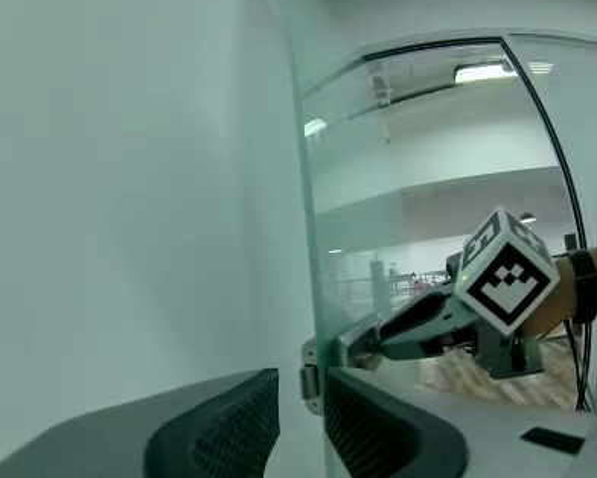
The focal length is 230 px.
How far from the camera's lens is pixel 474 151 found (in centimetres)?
248.6

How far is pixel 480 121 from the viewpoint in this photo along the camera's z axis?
8.018ft

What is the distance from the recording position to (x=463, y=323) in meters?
0.190

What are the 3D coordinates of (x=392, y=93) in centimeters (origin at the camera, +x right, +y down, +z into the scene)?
(126.4, -199.7, 277.3)

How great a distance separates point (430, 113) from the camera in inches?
108.60

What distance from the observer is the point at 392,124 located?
9.784 feet

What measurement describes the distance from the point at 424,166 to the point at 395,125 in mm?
730

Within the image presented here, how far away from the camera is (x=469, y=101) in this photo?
2.510m

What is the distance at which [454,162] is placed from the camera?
2.597 m

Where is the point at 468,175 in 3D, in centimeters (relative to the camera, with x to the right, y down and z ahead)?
(213.9, -83.3, 251.6)

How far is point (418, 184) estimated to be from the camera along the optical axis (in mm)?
2783

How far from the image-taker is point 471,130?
250.3 cm

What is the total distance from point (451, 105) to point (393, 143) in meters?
1.008

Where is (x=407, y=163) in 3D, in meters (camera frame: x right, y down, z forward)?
(1.439, -1.017, 2.858)
